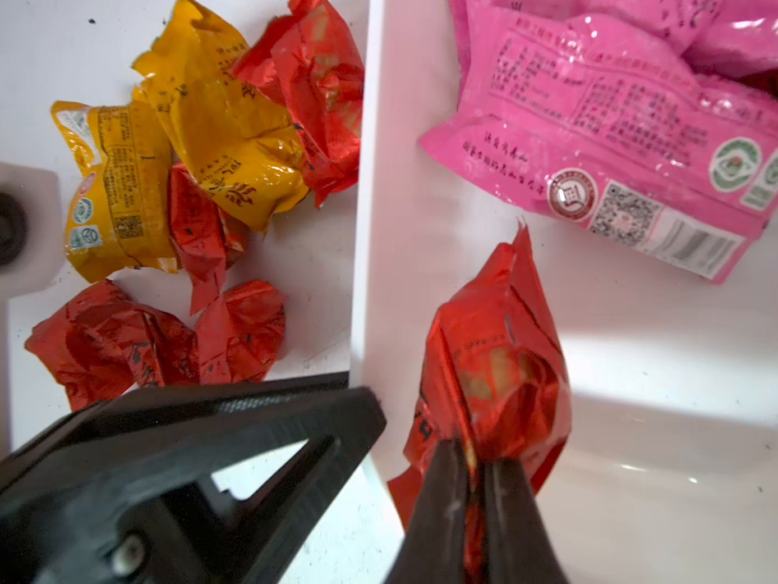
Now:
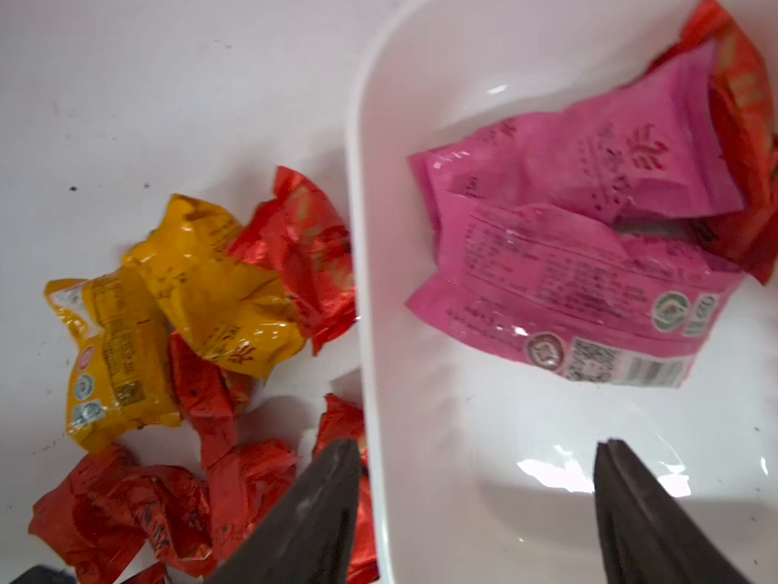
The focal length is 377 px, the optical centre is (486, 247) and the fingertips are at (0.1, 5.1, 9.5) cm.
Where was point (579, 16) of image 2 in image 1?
out of view
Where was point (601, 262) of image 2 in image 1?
[662, 87]
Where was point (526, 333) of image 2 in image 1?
[553, 168]
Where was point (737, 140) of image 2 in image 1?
out of view
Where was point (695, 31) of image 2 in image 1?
out of view
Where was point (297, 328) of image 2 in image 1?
[302, 176]
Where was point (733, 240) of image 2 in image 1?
out of view
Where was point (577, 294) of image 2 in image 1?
[624, 124]
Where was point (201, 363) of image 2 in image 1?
[200, 204]
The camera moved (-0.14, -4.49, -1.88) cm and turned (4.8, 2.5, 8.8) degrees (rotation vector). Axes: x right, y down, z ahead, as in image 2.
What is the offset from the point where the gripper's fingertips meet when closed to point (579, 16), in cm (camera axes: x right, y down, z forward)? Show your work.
In image 1: out of view, so can't triangulate
Depth by eye: about 16.8 cm
Right of the camera: about 4.2 cm
Down from the camera: about -9.6 cm
From the fingertips = (right, down, depth) - fingertips = (4.2, -9.6, 16.8) - (0.1, 5.1, 9.5) = (4.1, -14.7, 7.3) cm
Between the fingers? no
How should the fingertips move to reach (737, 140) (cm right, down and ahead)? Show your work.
In image 1: out of view, so can't triangulate
Depth by eye: about 12.9 cm
Right of the camera: about 8.6 cm
Down from the camera: about -3.4 cm
From the fingertips = (right, down, depth) - fingertips = (8.6, -3.4, 12.9) - (0.1, 5.1, 9.5) = (8.5, -8.5, 3.4) cm
Between the fingers? no
